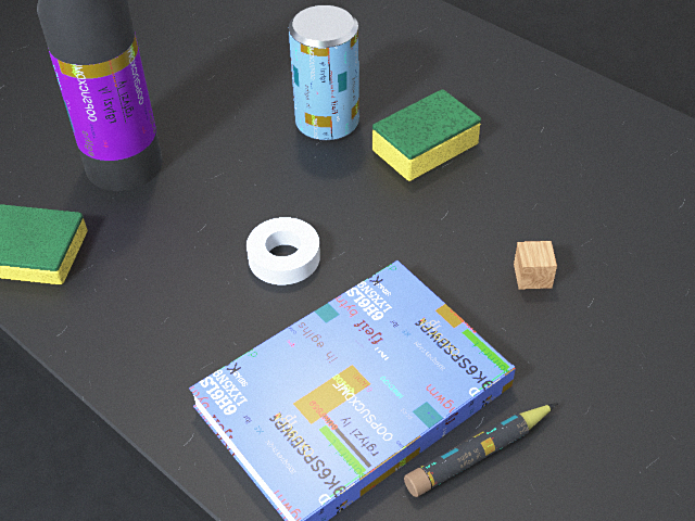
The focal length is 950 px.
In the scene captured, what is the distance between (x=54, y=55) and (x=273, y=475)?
408 millimetres

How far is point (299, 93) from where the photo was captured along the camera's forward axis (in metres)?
0.938

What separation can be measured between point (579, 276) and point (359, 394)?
0.243 meters

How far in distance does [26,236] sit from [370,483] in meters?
0.389

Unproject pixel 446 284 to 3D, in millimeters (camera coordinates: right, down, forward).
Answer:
(88, 22, 843)

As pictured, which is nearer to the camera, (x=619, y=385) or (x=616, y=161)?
(x=619, y=385)

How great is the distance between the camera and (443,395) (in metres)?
0.735

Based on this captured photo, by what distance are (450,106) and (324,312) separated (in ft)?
0.923

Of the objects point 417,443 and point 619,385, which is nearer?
point 417,443

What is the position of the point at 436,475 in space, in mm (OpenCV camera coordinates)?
(65, 159, 701)

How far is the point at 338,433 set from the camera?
0.714 metres

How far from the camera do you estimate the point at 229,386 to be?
0.744 meters

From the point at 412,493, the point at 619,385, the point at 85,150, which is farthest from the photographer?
the point at 85,150

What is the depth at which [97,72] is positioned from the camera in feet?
2.702

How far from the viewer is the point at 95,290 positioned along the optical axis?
84.6 centimetres

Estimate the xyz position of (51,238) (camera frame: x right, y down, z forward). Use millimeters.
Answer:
(-265, -20, 855)

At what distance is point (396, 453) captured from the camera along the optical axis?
2.309 ft

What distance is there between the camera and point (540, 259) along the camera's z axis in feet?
2.695

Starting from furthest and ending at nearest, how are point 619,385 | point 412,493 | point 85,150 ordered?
point 85,150 > point 619,385 > point 412,493

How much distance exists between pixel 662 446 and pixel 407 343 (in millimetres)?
212

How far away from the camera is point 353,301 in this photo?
0.799 m

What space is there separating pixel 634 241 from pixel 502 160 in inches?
6.18
